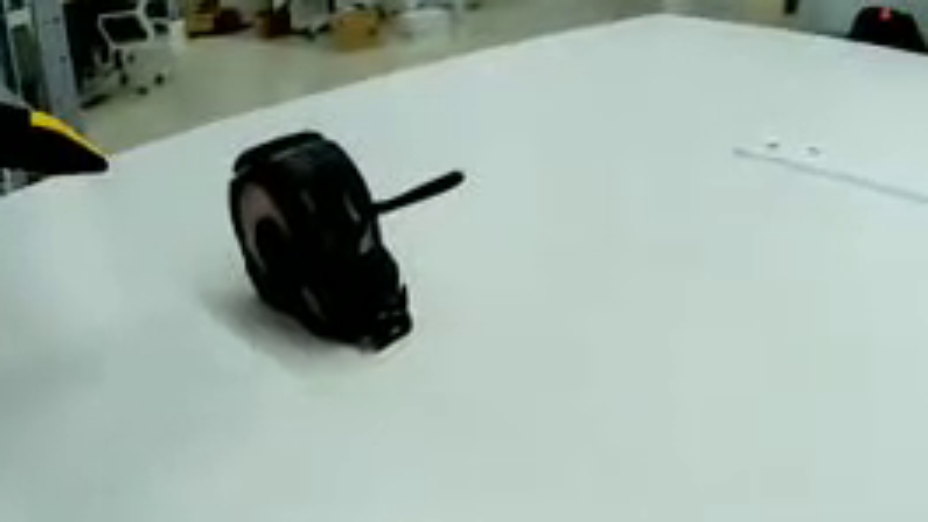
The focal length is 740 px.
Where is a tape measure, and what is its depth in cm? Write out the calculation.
Pixel: (316, 236)
Edge pixels: (303, 325), (351, 159)
Span in the image = √((351 - 303)² + (325 - 159)²) = 173 px
True span ≈ 8.2 cm
Depth = focal length · true span / span in the image = 740 · 8.2 / 173 = 35.1 cm
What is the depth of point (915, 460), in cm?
23.3
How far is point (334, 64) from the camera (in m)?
3.992
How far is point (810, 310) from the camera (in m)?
0.333
